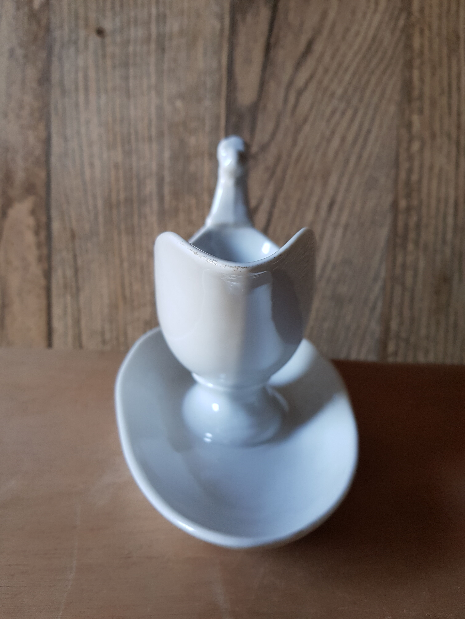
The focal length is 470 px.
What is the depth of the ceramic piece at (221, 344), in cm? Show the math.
Opposite edges: (221, 139), (307, 531)
Actual size ≈ 24.0 cm
Size in the image = sqrt((307 - 221)^2 + (531 - 139)^2) = 401 px
Distance from the camera = focal length * actual size / size in the image = 470 * 24.0 / 401 = 28.1 cm
